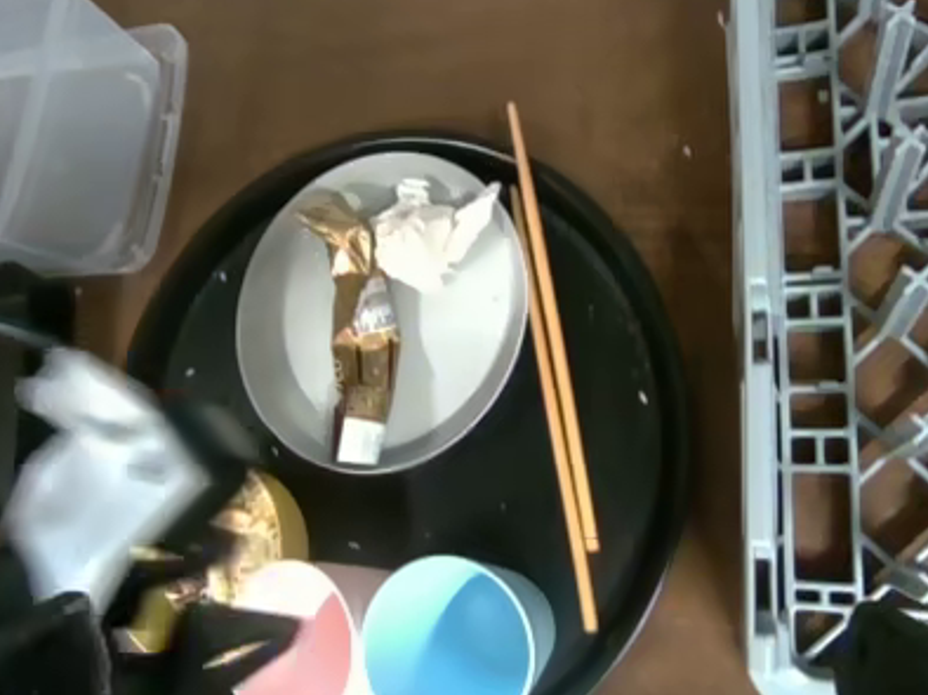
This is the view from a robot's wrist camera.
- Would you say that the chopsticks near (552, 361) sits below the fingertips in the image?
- Nope.
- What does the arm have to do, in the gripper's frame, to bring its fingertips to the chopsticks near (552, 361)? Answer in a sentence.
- The TCP reaches the chopsticks near (552, 361) after a tool-frame translation of 4.7 centimeters right, 9.8 centimeters down and 29.5 centimeters forward.
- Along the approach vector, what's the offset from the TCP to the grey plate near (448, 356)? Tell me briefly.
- Close to 32.5 centimeters.
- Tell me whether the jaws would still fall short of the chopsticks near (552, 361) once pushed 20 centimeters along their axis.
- yep
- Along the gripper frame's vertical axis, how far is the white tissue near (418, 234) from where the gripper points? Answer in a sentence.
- You'd move 3.9 centimeters down.
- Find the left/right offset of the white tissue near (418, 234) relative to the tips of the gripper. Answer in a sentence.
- I'd say 2.5 centimeters left.
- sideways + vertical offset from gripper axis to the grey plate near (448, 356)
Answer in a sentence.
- Move the gripper 0.9 centimeters left and 10.9 centimeters down.
